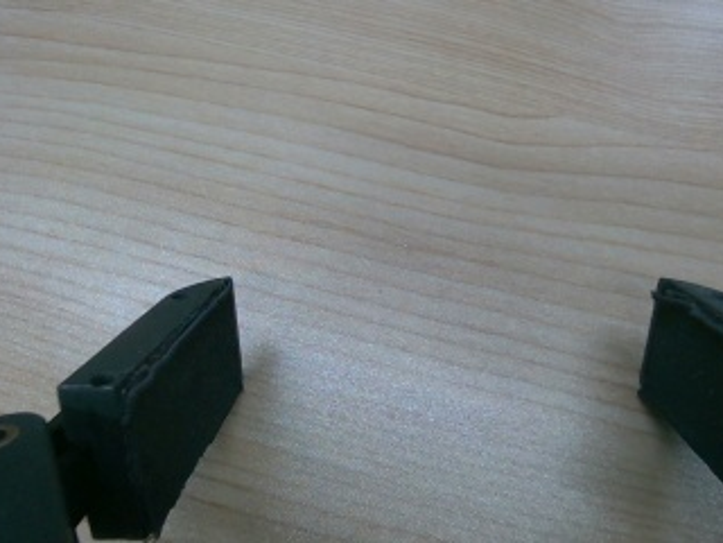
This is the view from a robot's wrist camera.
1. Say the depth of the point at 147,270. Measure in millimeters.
Roughly 115mm.
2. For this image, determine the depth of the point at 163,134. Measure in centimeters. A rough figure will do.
Maybe 13cm.
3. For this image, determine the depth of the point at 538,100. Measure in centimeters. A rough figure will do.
Estimated at 13cm.
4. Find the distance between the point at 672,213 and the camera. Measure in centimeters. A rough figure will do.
11cm.
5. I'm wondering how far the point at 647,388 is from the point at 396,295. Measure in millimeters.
It's about 53mm.
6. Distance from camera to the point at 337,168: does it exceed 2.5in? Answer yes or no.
yes
